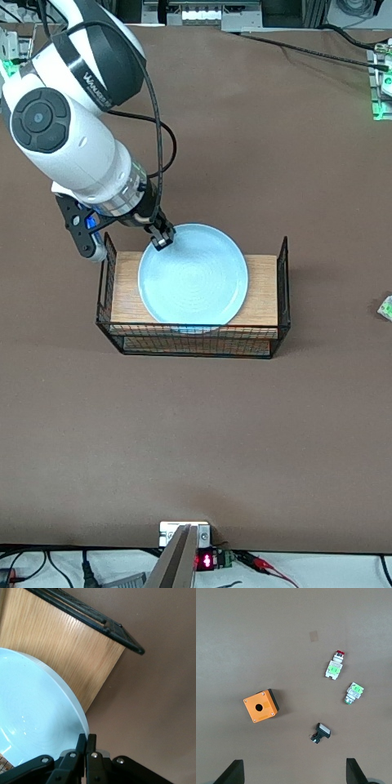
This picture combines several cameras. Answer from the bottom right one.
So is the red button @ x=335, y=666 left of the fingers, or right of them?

Right, that's it.

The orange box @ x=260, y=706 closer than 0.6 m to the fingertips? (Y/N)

Y

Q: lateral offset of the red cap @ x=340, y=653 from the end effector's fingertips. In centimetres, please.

10.7 cm right, more or less.

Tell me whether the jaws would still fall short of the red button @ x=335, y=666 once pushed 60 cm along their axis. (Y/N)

N

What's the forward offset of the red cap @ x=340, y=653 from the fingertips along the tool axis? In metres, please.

Something like 0.349 m.

